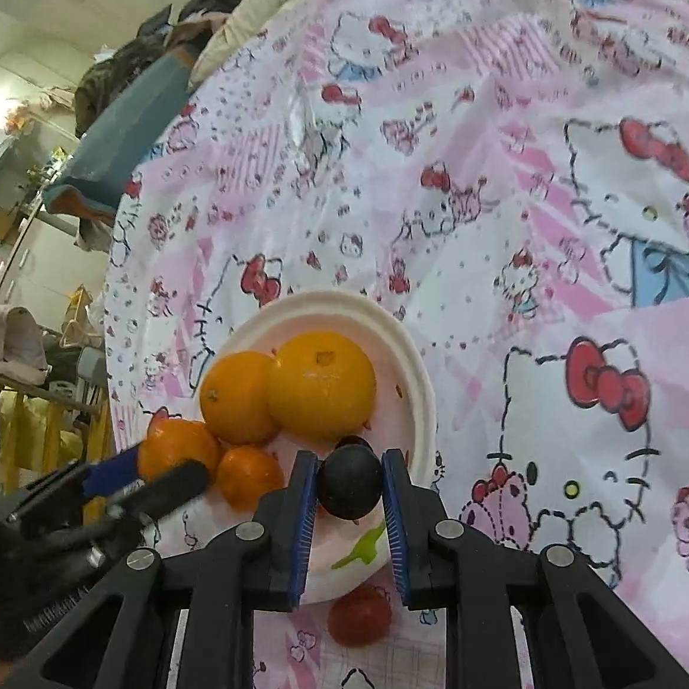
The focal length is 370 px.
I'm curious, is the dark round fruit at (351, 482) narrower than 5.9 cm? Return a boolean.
True
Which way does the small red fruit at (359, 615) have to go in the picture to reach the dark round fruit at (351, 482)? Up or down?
Up.
